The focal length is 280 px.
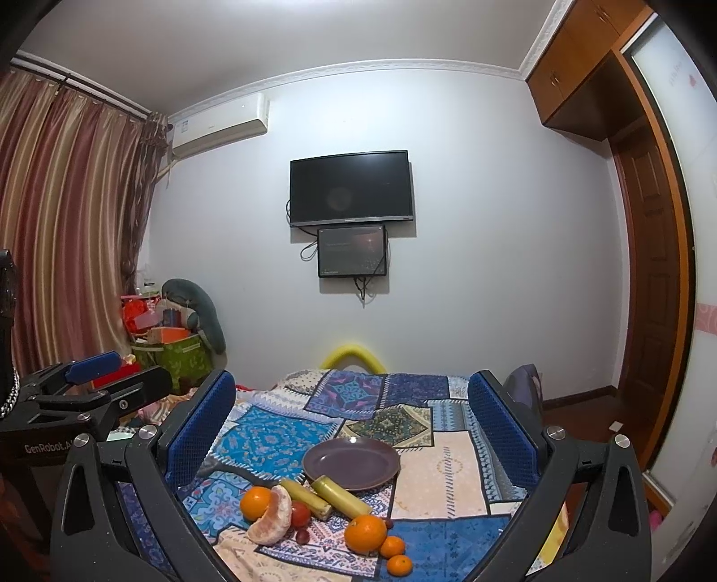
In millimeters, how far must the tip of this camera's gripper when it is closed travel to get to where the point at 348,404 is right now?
719

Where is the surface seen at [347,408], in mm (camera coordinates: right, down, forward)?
(-9, 330, 771)

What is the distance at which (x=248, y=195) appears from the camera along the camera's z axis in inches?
67.22

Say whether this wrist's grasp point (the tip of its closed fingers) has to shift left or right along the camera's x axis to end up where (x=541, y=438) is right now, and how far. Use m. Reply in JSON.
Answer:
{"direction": "right", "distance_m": 0.059}

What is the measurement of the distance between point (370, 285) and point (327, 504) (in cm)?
134.1

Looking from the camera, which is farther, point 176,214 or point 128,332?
point 176,214

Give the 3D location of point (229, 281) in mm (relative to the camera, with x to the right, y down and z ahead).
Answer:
(-821, -106, 1762)

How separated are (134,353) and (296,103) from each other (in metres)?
2.052

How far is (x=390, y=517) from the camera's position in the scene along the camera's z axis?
344mm

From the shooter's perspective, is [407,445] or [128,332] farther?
[128,332]

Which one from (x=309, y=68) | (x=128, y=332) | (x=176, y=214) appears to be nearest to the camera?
(x=128, y=332)

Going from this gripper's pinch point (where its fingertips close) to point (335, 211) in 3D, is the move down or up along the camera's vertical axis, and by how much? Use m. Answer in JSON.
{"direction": "up", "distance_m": 0.531}

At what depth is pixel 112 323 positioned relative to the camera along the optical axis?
133.0 cm

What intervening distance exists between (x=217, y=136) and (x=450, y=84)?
5.684 ft

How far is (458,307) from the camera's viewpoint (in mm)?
1550

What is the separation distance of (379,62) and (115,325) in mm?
2606

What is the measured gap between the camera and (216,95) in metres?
1.657

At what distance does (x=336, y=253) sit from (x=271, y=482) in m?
1.287

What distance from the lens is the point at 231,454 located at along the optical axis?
494 mm

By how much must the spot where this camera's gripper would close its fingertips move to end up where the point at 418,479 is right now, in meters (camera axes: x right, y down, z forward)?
(0.129, 0.313, 0.306)

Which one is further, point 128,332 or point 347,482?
point 128,332

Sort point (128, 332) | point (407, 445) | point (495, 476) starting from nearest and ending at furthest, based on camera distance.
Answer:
point (495, 476) → point (407, 445) → point (128, 332)

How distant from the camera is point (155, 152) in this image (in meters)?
1.673

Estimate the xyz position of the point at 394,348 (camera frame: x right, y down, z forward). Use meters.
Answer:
(0.261, 0.311, 1.630)

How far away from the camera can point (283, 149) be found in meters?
1.648

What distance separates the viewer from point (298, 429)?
65.0 cm

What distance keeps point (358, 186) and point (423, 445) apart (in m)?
1.385
